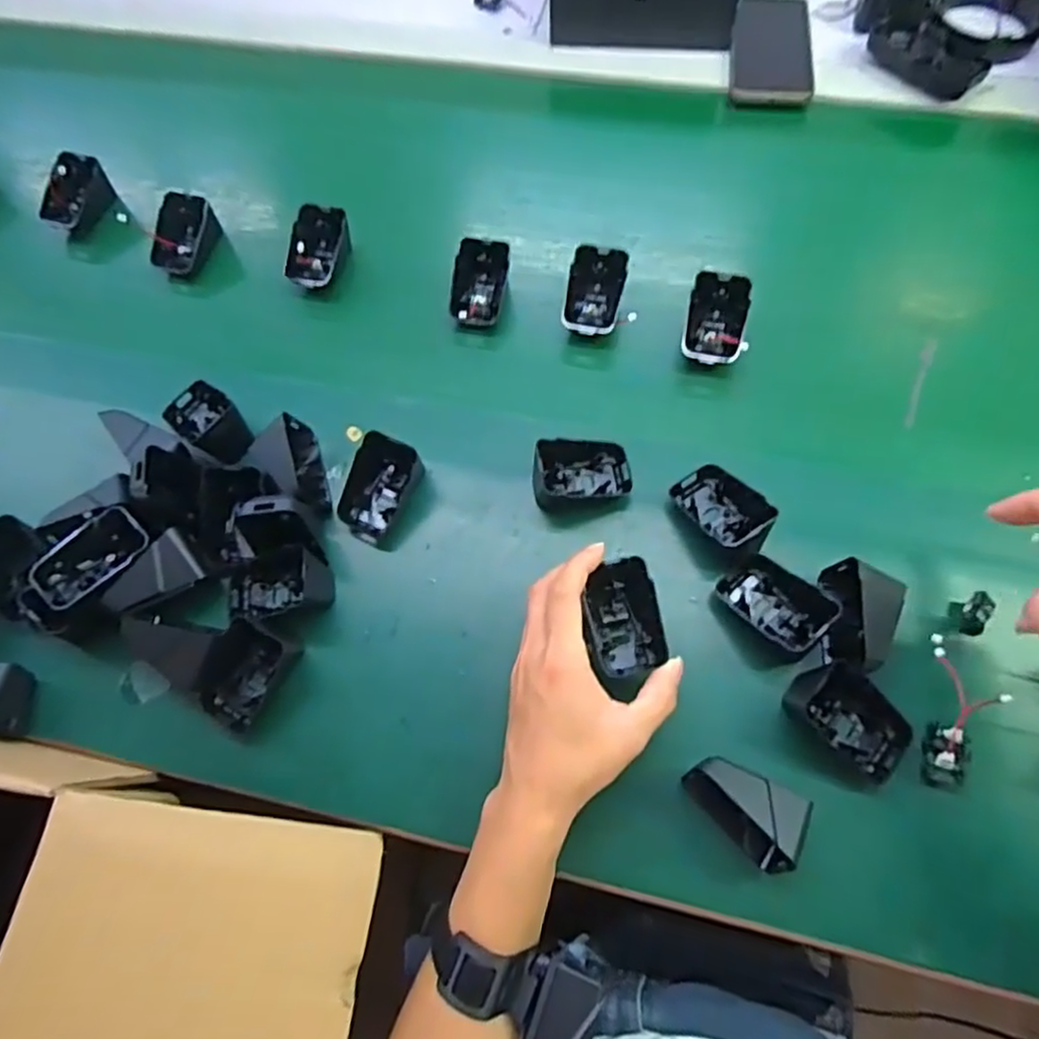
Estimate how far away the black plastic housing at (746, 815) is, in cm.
39.1
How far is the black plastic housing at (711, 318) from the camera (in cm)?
51.7
